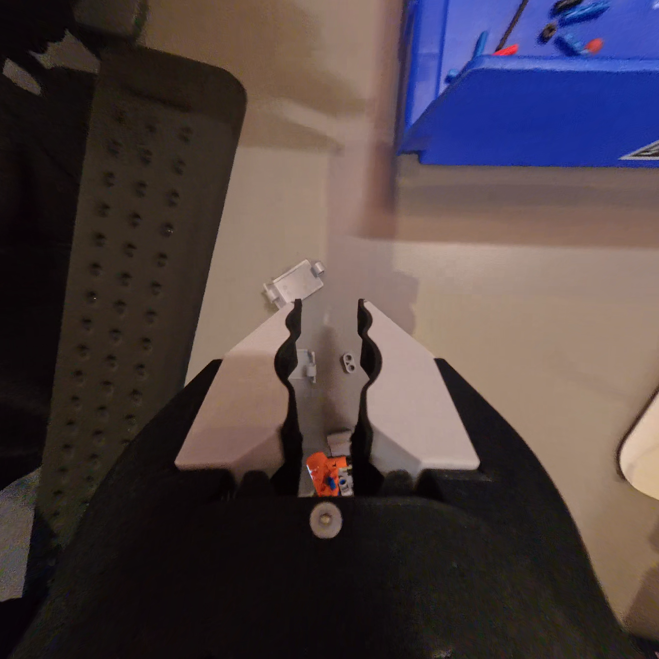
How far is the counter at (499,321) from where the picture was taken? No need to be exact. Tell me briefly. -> The counter at (499,321) is at a depth of 20 centimeters.
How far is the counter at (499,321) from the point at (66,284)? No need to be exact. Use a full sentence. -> The distance from the counter at (499,321) to the point at (66,284) is 34 centimeters.
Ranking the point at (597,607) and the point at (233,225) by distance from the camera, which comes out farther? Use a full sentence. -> Looking at the point at (597,607) and the point at (233,225), the one further back is the point at (233,225).
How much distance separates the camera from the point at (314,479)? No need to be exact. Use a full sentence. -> The z-distance from the camera to the point at (314,479) is 20 centimeters.
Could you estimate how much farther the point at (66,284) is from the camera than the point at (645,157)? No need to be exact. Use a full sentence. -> The depth gap between the point at (645,157) and the farther point at (66,284) is 6 centimeters.
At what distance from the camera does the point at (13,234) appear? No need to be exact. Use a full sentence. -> The picture puts the point at (13,234) at a depth of 19 centimeters.
